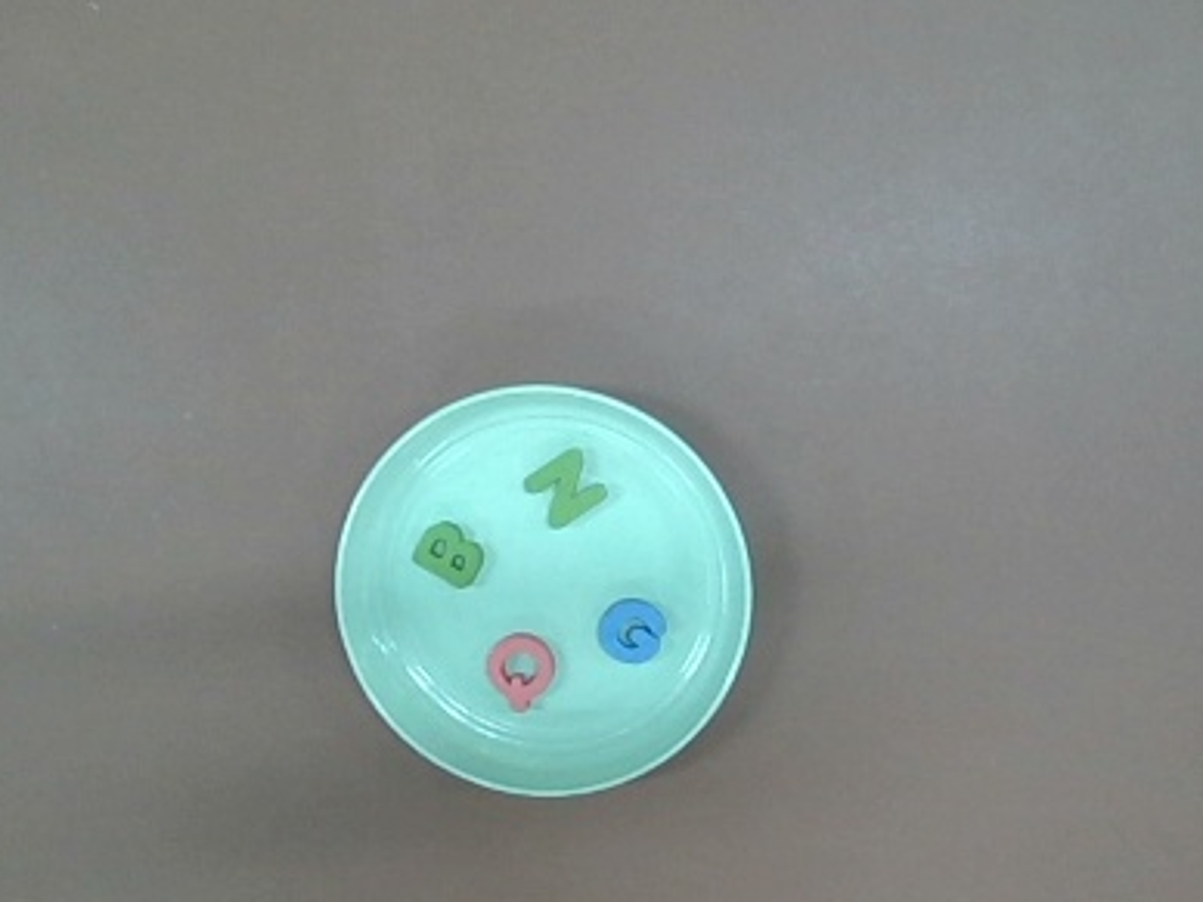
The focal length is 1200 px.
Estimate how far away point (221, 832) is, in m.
0.62
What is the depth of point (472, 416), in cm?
56.5
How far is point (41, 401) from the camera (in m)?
0.58
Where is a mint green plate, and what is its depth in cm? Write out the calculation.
Position in the image: (541, 550)
Edges: (396, 444), (689, 737)
Size in pixels = sqrt((689 - 396)**2 + (737 - 444)**2) = 414 px
Actual size ~ 19.7 cm
Distance from the camera = focal length * actual size / size in pixels = 1200 * 19.7 / 414 = 57.1 cm
